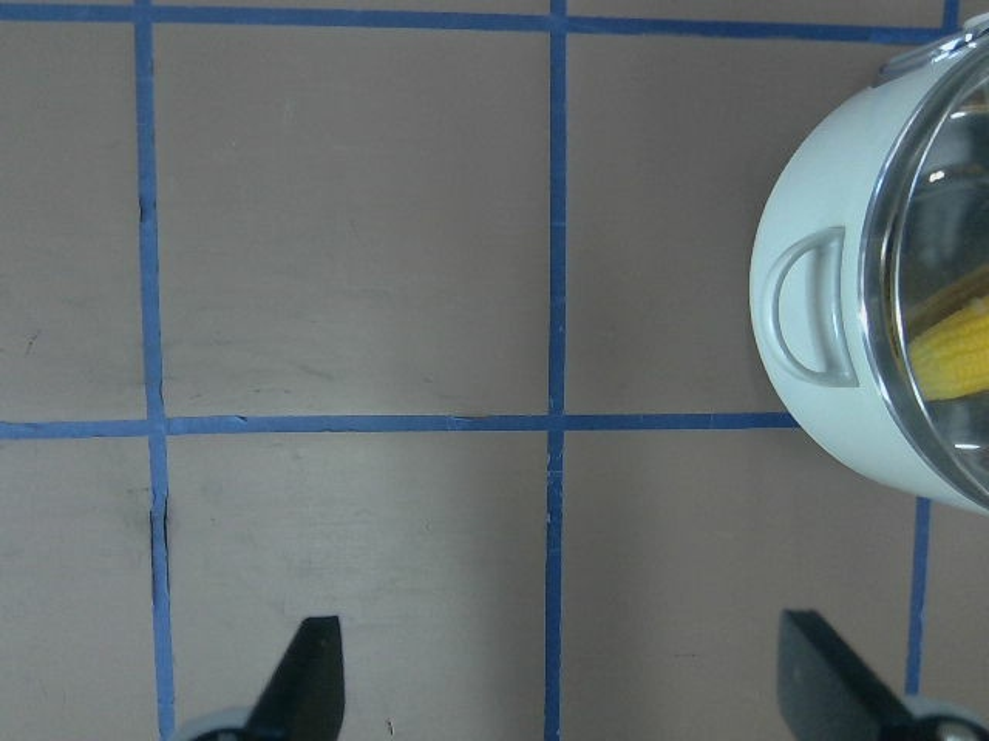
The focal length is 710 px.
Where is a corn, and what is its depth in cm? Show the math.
Position in the image: (949, 354)
Endpoints: (948, 315), (948, 397)
Size in pixels = 397 - 315 = 82 px
Actual size ≈ 4.4 cm
Distance = focal length × actual size / size in pixels = 710 × 4.4 / 82 = 38.1 cm
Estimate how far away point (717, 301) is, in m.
0.442
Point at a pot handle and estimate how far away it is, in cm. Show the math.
Position in the image: (825, 243)
Endpoints: (800, 240), (811, 382)
Size in pixels = √((811 - 800)² + (382 - 240)²) = 142 px
Actual size ≈ 6.4 cm
Distance = focal length × actual size / size in pixels = 710 × 6.4 / 142 = 32.0 cm
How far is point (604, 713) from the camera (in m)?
0.458
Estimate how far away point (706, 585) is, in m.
0.455
